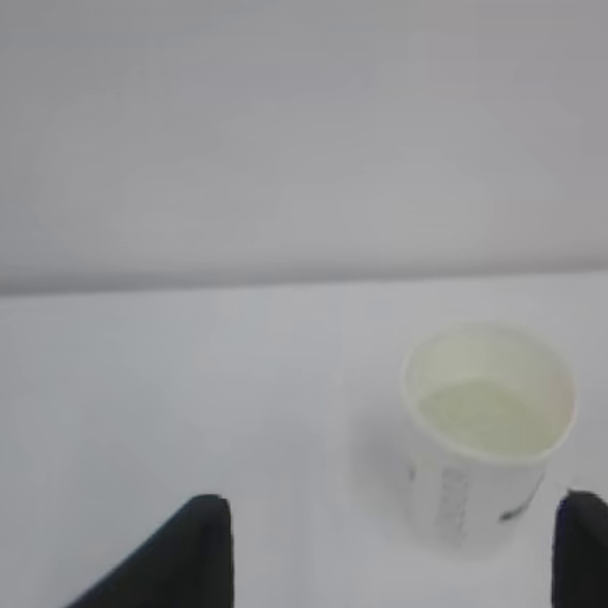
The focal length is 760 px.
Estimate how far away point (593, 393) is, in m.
0.483
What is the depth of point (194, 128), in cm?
50.9
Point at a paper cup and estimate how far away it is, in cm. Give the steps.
Location: (488, 390)
Edges: (488, 323), (488, 551)
Apparent span = 551 - 323 = 228 px
Physical span ≈ 11.8 cm
Distance from the camera = focal length × physical span / apparent span = 760 × 11.8 / 228 = 39.3 cm
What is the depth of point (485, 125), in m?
0.529
